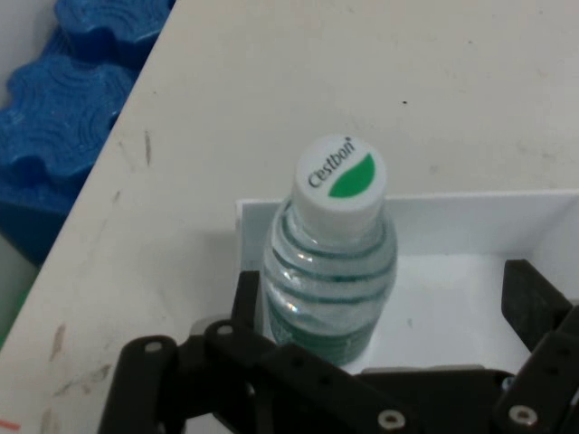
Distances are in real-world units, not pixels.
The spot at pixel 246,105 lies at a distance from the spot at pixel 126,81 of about 0.124 m.
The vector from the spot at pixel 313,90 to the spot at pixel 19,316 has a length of 0.273 m.
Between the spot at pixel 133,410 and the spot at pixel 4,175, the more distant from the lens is the spot at pixel 4,175.
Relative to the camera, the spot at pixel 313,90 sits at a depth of 0.451 m.
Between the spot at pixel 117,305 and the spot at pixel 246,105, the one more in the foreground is the spot at pixel 117,305.
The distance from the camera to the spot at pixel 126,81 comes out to 0.490 m.
